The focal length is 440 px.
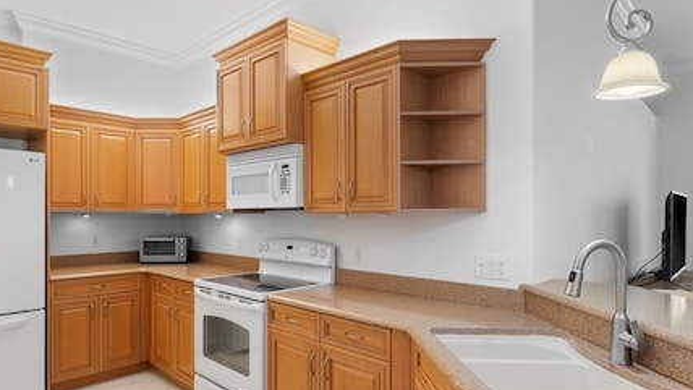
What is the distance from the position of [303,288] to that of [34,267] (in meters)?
1.86

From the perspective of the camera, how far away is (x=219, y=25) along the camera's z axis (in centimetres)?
382

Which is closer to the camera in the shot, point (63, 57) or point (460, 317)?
point (460, 317)

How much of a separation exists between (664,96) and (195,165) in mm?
4862

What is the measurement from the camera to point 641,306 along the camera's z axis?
185cm

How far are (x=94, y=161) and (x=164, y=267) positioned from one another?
1.10m

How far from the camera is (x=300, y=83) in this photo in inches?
111

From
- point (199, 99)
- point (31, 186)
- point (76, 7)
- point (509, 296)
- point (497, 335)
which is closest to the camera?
point (497, 335)

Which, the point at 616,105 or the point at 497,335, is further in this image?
the point at 616,105

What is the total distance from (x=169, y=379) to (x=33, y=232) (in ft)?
5.23

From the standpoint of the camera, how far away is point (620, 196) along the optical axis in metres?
3.65

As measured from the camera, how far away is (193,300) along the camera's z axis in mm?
3154

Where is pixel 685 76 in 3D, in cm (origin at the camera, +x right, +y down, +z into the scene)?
(343, -119, 510)

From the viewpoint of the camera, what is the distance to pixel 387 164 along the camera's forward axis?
2.44m

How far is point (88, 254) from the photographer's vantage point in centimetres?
380

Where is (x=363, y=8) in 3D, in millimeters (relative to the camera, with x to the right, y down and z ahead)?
(90, -1213, 3023)

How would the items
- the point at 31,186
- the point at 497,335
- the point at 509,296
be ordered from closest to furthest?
the point at 497,335, the point at 509,296, the point at 31,186

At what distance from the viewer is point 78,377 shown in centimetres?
315

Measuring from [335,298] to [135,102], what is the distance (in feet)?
10.1

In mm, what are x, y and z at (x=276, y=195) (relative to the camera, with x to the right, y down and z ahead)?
(-470, 4, 2848)

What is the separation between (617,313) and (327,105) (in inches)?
70.8

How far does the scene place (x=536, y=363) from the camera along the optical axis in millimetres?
1748

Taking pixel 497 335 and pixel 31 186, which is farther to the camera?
pixel 31 186
